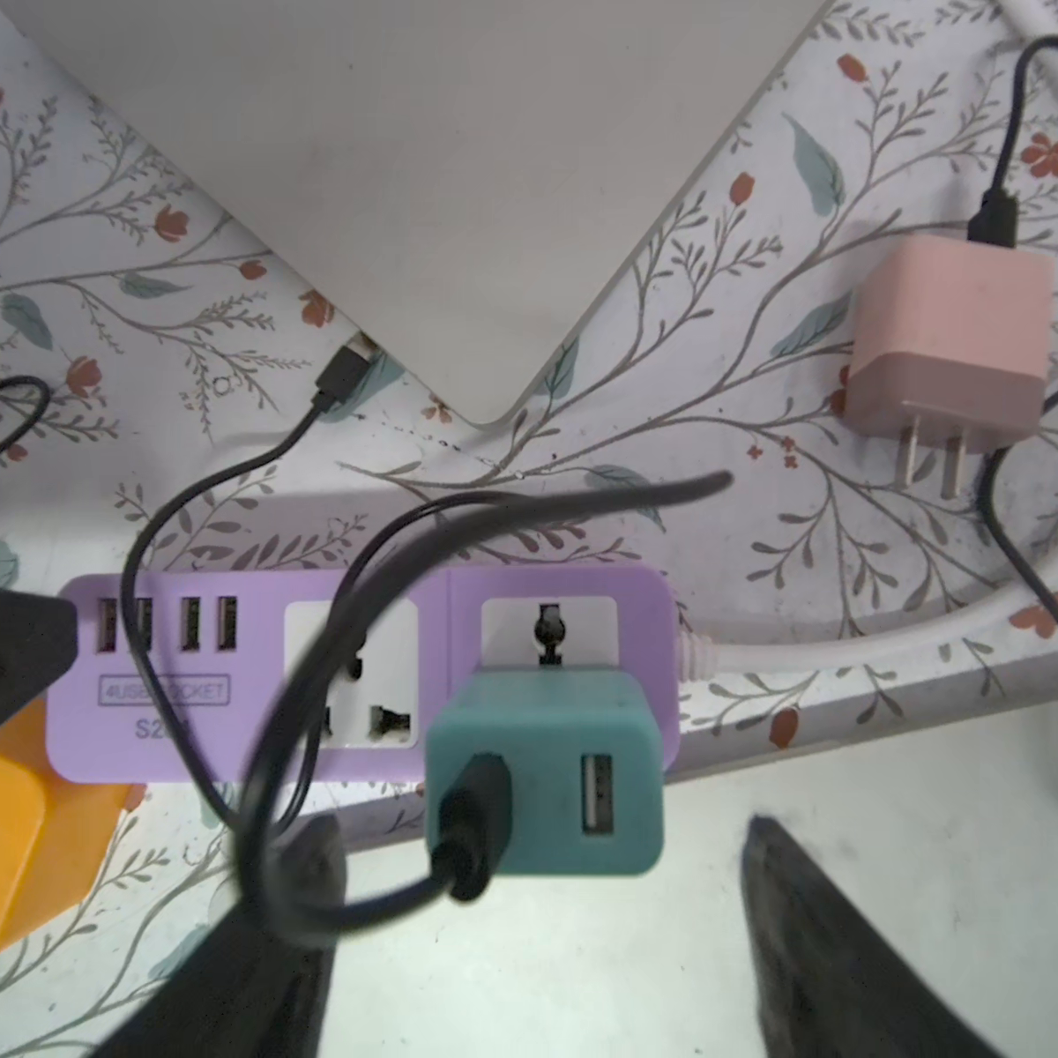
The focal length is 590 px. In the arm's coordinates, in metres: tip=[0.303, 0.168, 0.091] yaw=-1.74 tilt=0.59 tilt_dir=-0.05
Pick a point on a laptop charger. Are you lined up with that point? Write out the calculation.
Laptop charger: at (548, 769)
Spot straight below the gripper: (548, 849)
Error right in the image ≈ 0.000 m
Error up in the image ≈ 0.012 m
Image right, in the arm's axes = (cos(yaw), sin(yaw)) = (cos(-1.74), sin(-1.74)) = (-0.168, -0.986)
Image up, in the arm's axes = (-sin(yaw), cos(yaw)) = (0.986, -0.168)
Move = error right × image right + error up × image up = 0.000 × (-0.168, -0.986) + 0.012 × (0.986, -0.168) = (0.012, -0.002) m
New position = tip + move = (0.303, 0.168) + (0.012, -0.002) = (0.315, 0.166) m
Distance to move = √(0.012² + (-0.002)²) = 0.012 m
Lined up (within 0.02 m)? 0.012 < 0.02, so yes
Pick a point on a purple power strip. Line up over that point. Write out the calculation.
Purple power strip: at (108, 742)
Spot straight below the gripper: (548, 849)
Error right in the image ≈ -0.114 m
Error up in the image ≈ 0.004 m
Image right, in the arm's axes = (cos(yaw), sin(yaw)) = (cos(-1.74), sin(-1.74)) = (-0.168, -0.986)
Image up, in the arm's axes = (-sin(yaw), cos(yaw)) = (0.986, -0.168)
Move = error right × image right + error up × image up = -0.114 × (-0.168, -0.986) + 0.004 × (0.986, -0.168) = (0.023, 0.112) m
New position = tip + move = (0.303, 0.168) + (0.023, 0.112) = (0.326, 0.280) m
Distance to move = √(0.023² + 0.112²) = 0.114 m
Already lined up (within 0.02 m)? 0.114 ≥ 0.02, so no
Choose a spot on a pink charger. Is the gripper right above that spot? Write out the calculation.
Pink charger: at (949, 337)
Spot straight below the gripper: (548, 849)
Error right in the image ≈ 0.099 m
Error up in the image ≈ 0.102 m
Image right, in the arm's axes = (cos(yaw), sin(yaw)) = (cos(-1.74), sin(-1.74)) = (-0.168, -0.986)
Image up, in the arm's axes = (-sin(yaw), cos(yaw)) = (0.986, -0.168)
Move = error right × image right + error up × image up = 0.099 × (-0.168, -0.986) + 0.102 × (0.986, -0.168) = (0.084, -0.115) m
New position = tip + move = (0.303, 0.168) + (0.084, -0.115) = (0.387, 0.053) m
Distance to move = √(0.084² + (-0.115)²) = 0.142 m
Lined up (within 0.02 m)? 0.142 ≥ 0.02, so no
